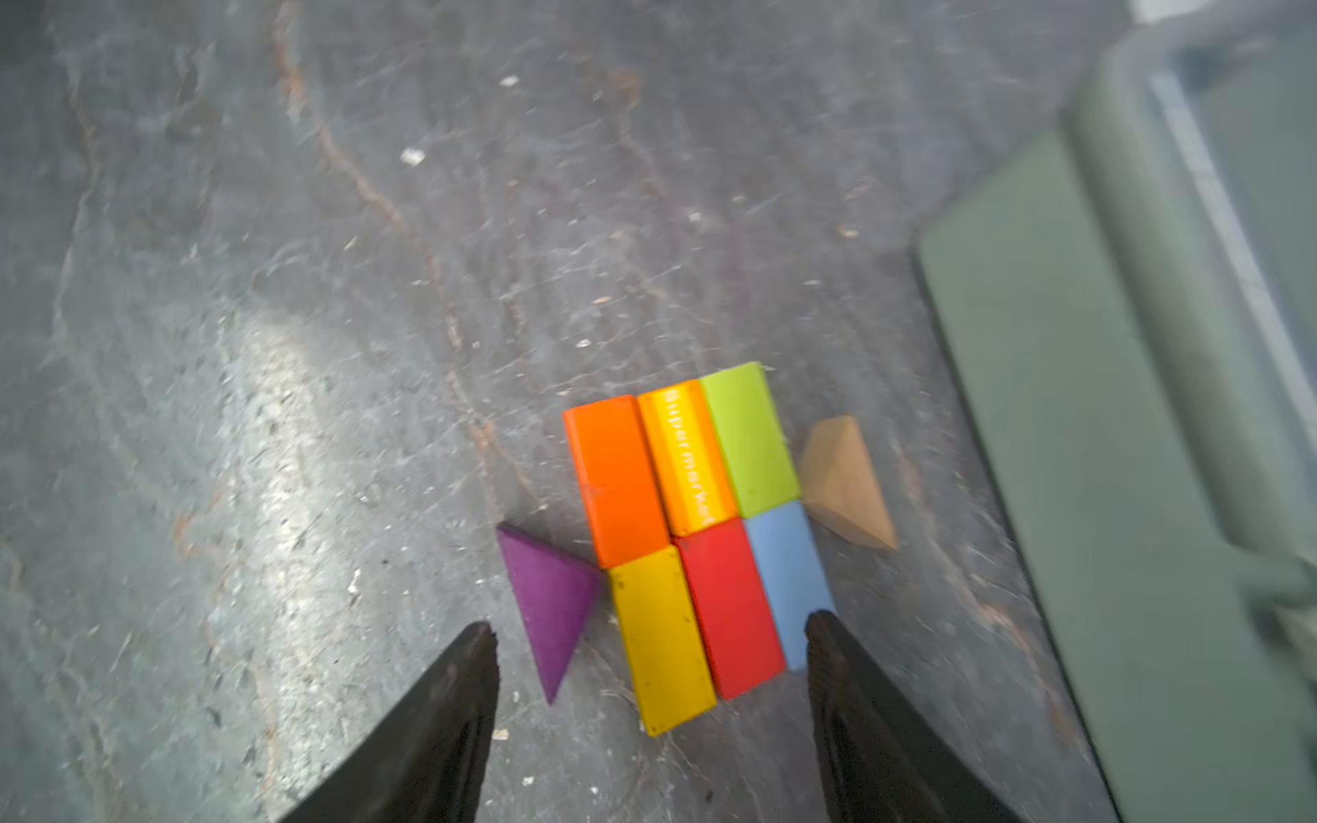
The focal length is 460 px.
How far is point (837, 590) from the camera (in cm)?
21.8
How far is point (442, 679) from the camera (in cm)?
7.7
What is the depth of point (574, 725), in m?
0.177
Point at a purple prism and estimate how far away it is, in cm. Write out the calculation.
Location: (555, 581)
Opposite edges: (522, 615), (597, 592)
Apparent size = √((597 − 522)² + (615 − 592)²) = 78 px
Actual size ≈ 2.7 cm
Depth = focal length × actual size / apparent size = 460 × 2.7 / 78 = 15.9 cm
